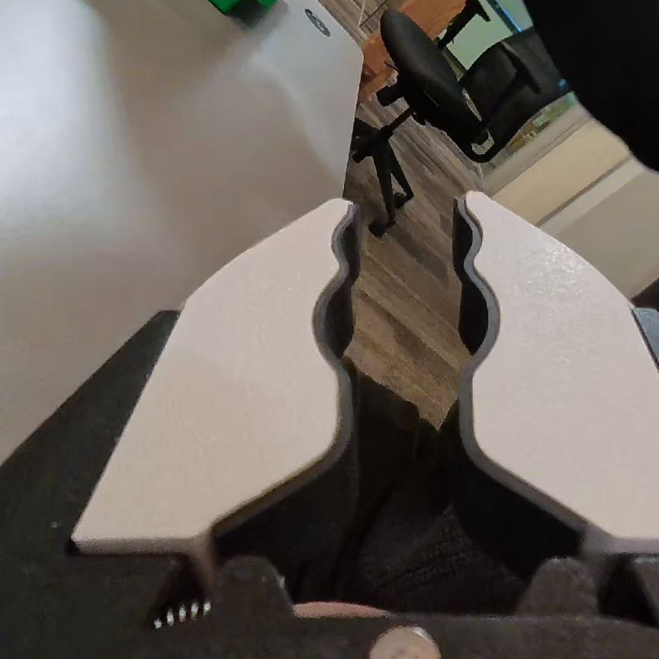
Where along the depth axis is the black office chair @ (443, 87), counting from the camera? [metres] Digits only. 1.966
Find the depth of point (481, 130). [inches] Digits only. 80.5
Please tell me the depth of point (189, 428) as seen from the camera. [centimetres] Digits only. 8.1
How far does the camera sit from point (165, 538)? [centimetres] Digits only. 7.0
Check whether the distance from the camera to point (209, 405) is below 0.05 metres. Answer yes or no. no
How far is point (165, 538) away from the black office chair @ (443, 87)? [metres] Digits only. 2.126
